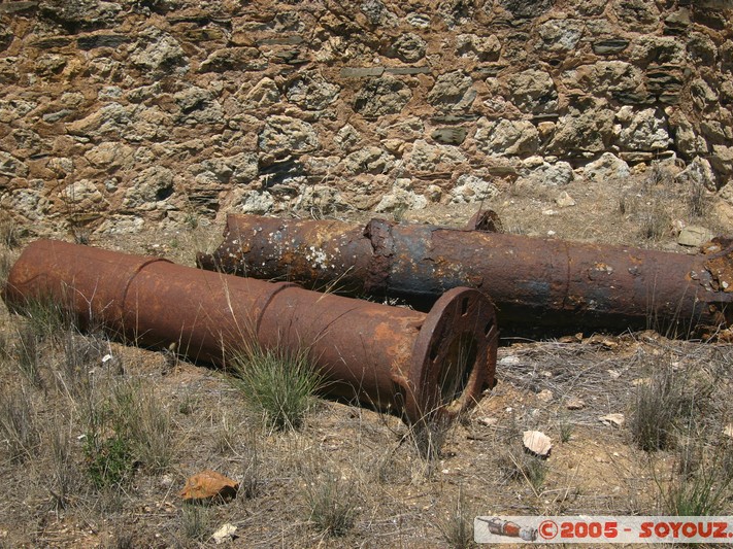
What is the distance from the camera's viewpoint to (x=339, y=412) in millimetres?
3532

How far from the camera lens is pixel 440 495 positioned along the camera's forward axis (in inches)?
115

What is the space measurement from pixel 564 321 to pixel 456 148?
250 cm

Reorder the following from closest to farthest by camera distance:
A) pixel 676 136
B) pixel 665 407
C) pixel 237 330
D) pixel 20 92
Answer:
pixel 665 407 < pixel 237 330 < pixel 20 92 < pixel 676 136

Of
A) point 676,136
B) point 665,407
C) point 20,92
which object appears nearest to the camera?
point 665,407

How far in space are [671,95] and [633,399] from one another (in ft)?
12.4

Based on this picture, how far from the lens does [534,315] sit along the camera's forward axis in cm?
407

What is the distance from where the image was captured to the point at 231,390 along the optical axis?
3685 millimetres

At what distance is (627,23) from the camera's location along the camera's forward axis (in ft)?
20.0

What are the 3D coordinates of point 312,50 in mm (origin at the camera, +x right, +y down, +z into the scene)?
(-427, -1782, 5777)

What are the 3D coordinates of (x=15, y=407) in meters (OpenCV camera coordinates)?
(-1.60, 0.61, 3.33)

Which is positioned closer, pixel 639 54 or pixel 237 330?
pixel 237 330

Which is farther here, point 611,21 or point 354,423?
point 611,21

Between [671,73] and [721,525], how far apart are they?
15.1ft

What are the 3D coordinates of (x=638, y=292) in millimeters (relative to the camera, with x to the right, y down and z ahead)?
(1503, 97, 3978)

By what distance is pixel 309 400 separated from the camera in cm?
347

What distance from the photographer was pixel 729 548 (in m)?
2.53

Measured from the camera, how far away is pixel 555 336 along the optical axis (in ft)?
13.7

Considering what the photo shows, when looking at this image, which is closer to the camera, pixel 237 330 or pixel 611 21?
pixel 237 330

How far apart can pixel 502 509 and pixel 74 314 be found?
2684 millimetres

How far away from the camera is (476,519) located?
8.91 ft

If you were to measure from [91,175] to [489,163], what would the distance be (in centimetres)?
325

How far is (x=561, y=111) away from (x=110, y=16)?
371cm
